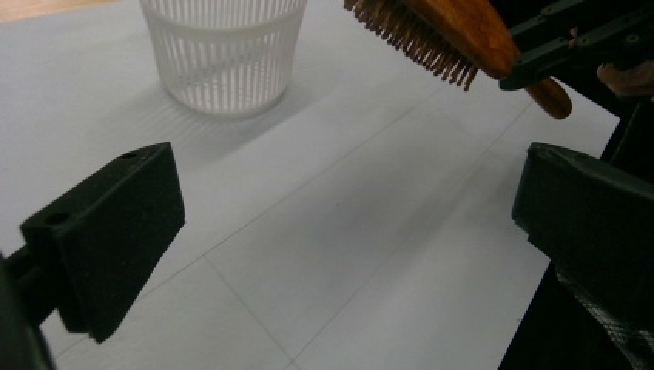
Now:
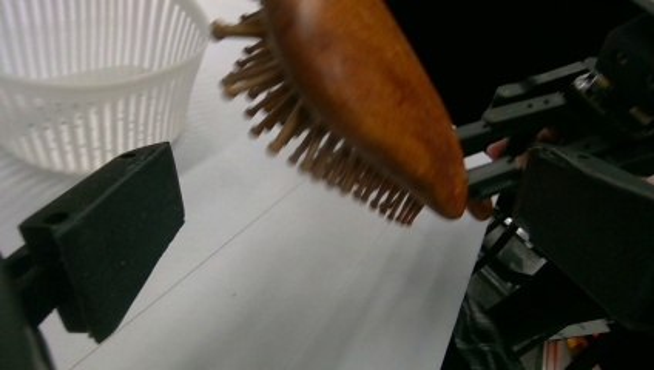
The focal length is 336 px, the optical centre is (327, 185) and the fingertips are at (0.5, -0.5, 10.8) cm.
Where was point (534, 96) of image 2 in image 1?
out of view
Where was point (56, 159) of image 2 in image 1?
[207, 103]
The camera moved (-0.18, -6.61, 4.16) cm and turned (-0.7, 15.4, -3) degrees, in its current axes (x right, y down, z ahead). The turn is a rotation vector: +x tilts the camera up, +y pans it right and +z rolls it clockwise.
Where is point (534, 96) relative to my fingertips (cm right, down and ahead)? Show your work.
Same point in image 1: out of view, so can't triangulate
Depth ≈ 20.5 cm
Right of the camera ≈ 12.8 cm
Down from the camera ≈ -5.5 cm
Offset = (right, down, depth) - fingertips = (12.8, -5.5, 20.5) - (0.5, -0.5, 10.8) = (12.3, -5.0, 9.7) cm
Between the fingers? no
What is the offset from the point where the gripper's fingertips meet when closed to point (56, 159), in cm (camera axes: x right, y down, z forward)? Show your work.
Same point in image 1: (207, 103)
Lens distortion: small
Corrected for the turn = (207, 103) rotated by (0.7, -15.4, 3) degrees = (96, 76)
Shift in y = 76 - 159 = -83 px
Pixels from centre = 76 - 185 = -109 px
Depth = (focal length · move down - pixels from centre · move ahead) / shift = (336 · (-6.61) - (-109) · 4.16) / (-83) = (-2220.96 - (-453.44)) / (-83) = -1767.52 / (-83) = 21.3 cm
Right of the camera ≈ -17.4 cm
Down from the camera ≈ -1.7 cm
Offset = (right, down, depth) - fingertips = (-17.4, -1.7, 21.3) - (0.5, -0.5, 10.8) = (-17.9, -1.2, 10.5) cm
Between the fingers? no
